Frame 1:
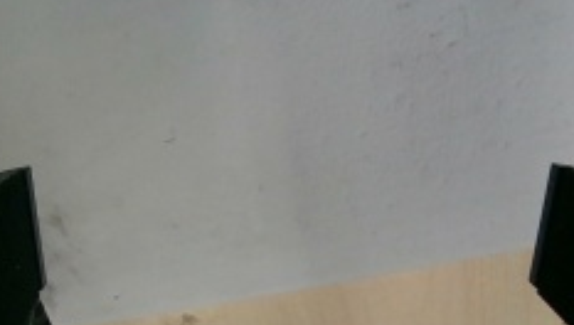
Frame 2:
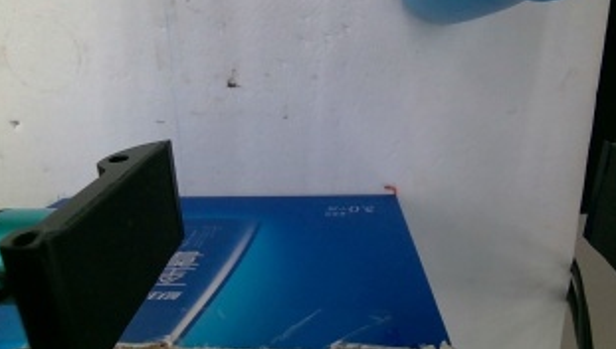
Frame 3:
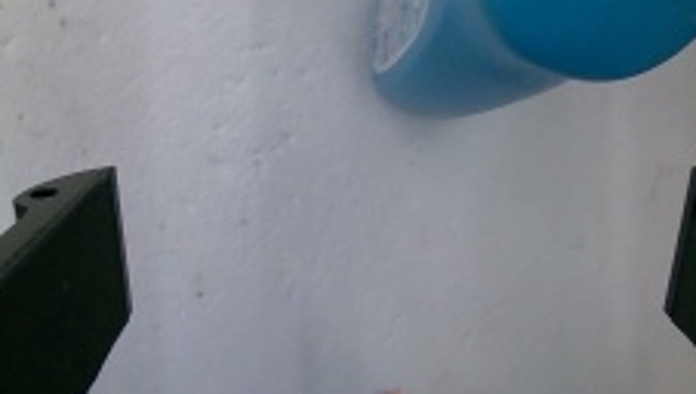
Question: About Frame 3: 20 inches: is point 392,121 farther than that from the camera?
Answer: No

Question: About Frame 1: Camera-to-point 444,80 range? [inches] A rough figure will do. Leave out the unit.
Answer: 11

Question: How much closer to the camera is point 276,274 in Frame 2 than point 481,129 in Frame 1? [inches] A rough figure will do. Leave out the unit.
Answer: 3

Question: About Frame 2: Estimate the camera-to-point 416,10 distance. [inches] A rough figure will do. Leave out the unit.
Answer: 10

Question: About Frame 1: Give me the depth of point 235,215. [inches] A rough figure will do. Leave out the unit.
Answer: 11

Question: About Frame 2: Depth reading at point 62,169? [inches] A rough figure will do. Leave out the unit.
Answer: 13

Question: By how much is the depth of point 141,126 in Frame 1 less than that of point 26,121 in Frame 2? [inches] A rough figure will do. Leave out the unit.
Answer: 2

